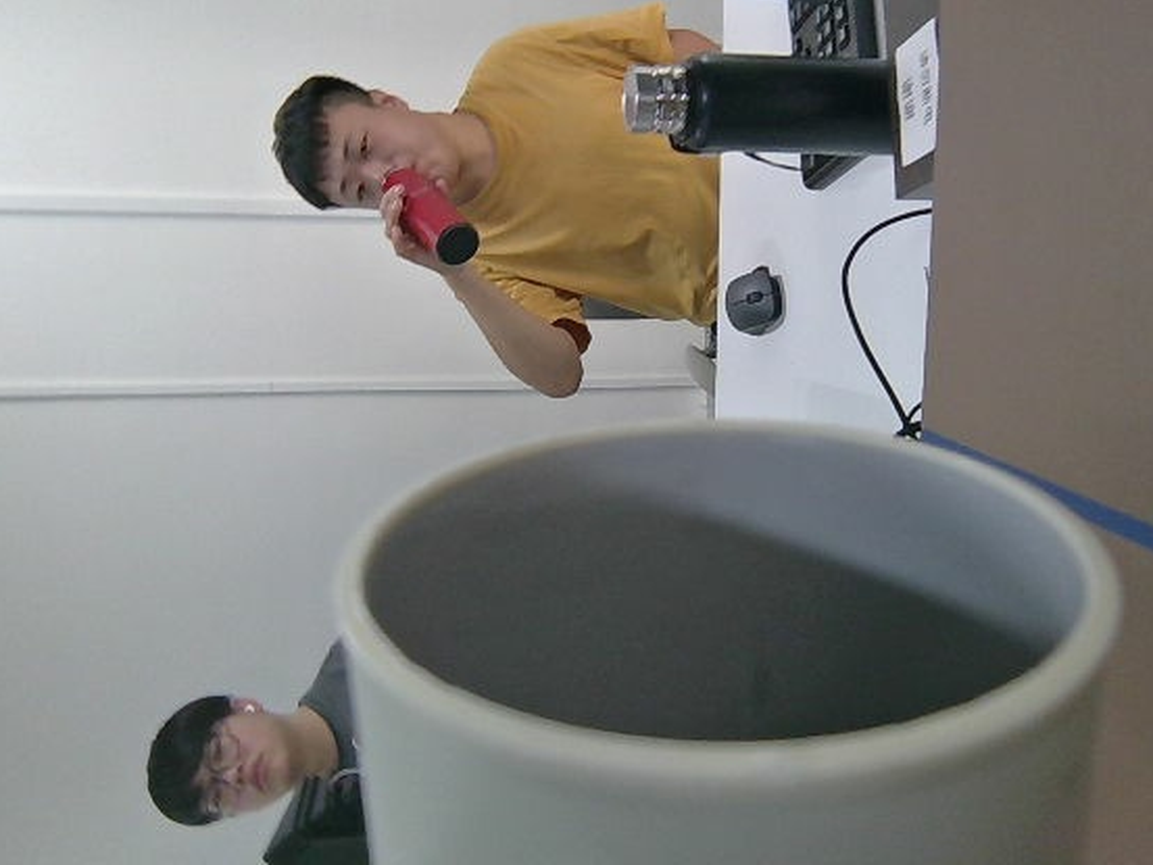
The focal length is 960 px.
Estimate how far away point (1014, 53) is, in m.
0.454
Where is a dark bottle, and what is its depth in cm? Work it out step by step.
Location: (718, 103)
Edge pixels: (756, 150), (759, 57)
Apparent size = sqrt((759 - 756)**2 + (150 - 57)**2) = 93 px
Physical size ~ 6.5 cm
Distance from the camera = focal length * physical size / apparent size = 960 * 6.5 / 93 = 67.1 cm
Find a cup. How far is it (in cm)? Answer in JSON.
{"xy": [691, 640], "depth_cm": 14.3}
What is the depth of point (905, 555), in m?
0.135
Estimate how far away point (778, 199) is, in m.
1.015
